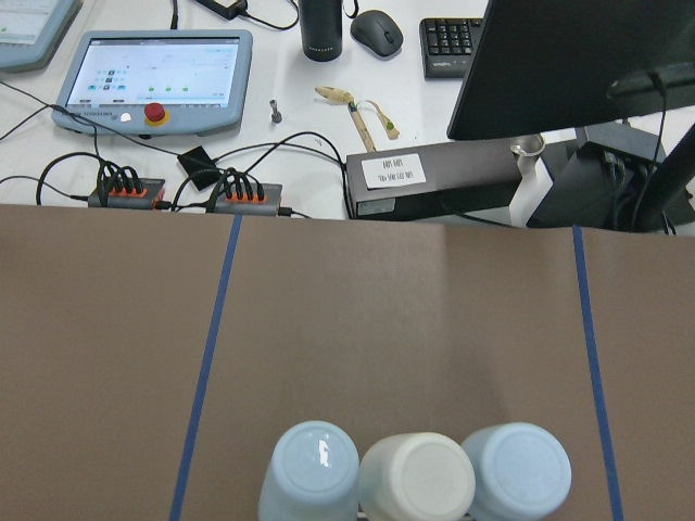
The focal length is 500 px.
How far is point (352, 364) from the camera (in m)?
0.510
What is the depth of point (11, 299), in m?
0.547
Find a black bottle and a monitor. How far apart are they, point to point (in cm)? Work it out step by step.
Black bottle: at (319, 15), depth ≈ 71.6 cm
Monitor: at (556, 65), depth ≈ 46.7 cm
Gap in the image plane ≈ 28.8 cm
Depth gap = 71.6 − 46.7 = 24.9 cm
Total distance = √(gap in the image plane² + depth gap²) = √(28.8² + 24.9²) = 38.1 cm
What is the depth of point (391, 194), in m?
0.582
